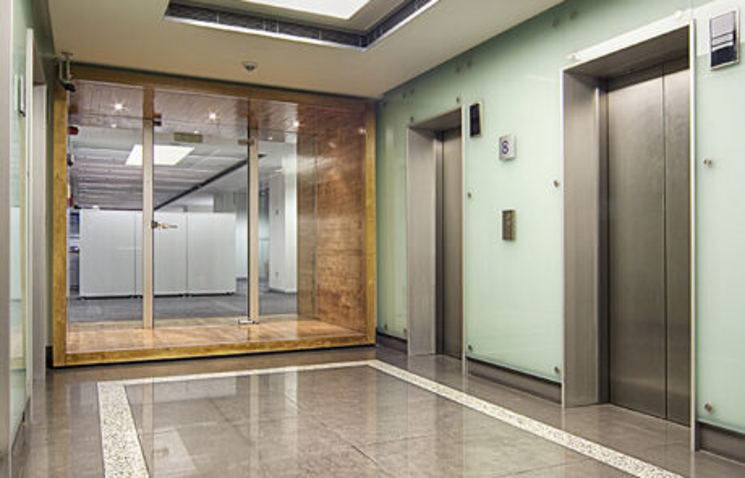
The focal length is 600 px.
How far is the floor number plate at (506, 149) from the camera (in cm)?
546.1
